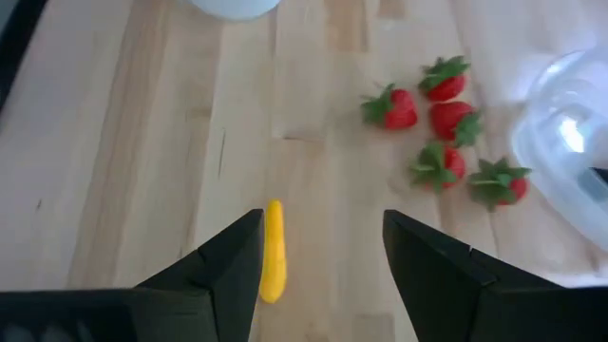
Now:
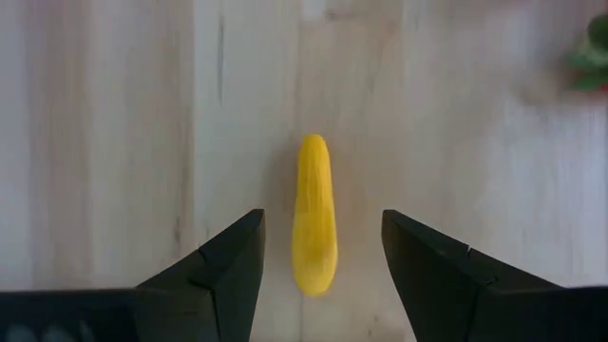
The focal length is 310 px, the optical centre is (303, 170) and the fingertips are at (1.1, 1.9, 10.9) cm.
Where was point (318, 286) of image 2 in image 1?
[273, 295]
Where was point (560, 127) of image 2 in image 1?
[413, 206]
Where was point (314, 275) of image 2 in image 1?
[271, 286]
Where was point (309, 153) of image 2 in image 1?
[272, 209]
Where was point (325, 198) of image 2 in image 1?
[280, 237]
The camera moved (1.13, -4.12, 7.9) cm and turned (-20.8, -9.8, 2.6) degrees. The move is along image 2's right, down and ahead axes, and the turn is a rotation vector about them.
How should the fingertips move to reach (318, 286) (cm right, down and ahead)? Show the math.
Match in image 1: (273, 295)
Lens distortion: small
Without the rotation = (273, 295) rotated by (20.8, 9.8, -2.6) degrees = (330, 176)
Disparity in y = 176 - 286 = -110 px
Pixels from centre = 176 - 170 = 6 px
Depth = (focal length × move down - pixels from centre × move ahead) / disparity = (310 × (-4.12) - 6 × 7.9) / (-110) = (-1277.2 - 47.4) / (-110) = -1324.6 / (-110) = 12.0 cm
Right of the camera = (x - centre x) × depth / focal length = (318 - 303) × 12.0 / 310 = 0.6 cm
Down from the camera = (y - centre y) × depth / focal length = (286 - 170) × 12.0 / 310 = 4.5 cm
From the fingertips = (right, down, depth) - fingertips = (0.6, 4.5, 12.0) - (1.1, 1.9, 10.9) = (-0.5, 2.6, 1.1) cm
If I closed now, would that point be between the fingertips? no
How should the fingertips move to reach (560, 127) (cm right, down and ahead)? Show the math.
Match in image 1: (413, 206)
Lens distortion: small
Without the rotation = (413, 206) rotated by (20.8, 9.8, -2.6) degrees = (481, 83)
Disparity in x = 481 - 560 = -79 px
Pixels from centre = 481 - 303 = 178 px
Depth = (focal length × move right - pixels from centre × move ahead) / disparity = (310 × 1.13 - 178 × 7.9) / (-79) = (350.3 - 1406.2) / (-79) = -1055.9 / (-79) = 13.4 cm
Right of the camera ≈ 11.3 cm
Down from the camera ≈ -1.9 cm
From the fingertips = (right, down, depth) - fingertips = (11.3, -1.9, 13.4) - (1.1, 1.9, 10.9) = (10.2, -3.8, 2.5) cm
If I closed now, would that point be between the fingertips? no
